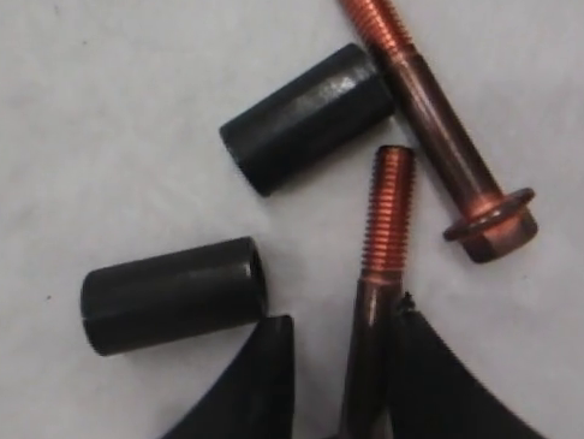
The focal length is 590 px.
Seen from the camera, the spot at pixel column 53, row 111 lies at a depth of 0.134 meters.
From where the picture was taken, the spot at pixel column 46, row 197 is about 0.136 meters away.
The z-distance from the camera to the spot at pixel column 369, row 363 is 0.123 meters.
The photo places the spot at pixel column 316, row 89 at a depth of 0.115 meters.
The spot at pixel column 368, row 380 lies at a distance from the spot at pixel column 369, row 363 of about 0.003 meters.
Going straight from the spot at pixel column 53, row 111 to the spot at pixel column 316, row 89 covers 0.061 meters.
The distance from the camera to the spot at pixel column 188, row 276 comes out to 0.119 meters.
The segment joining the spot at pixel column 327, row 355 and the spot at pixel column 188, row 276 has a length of 0.038 meters.
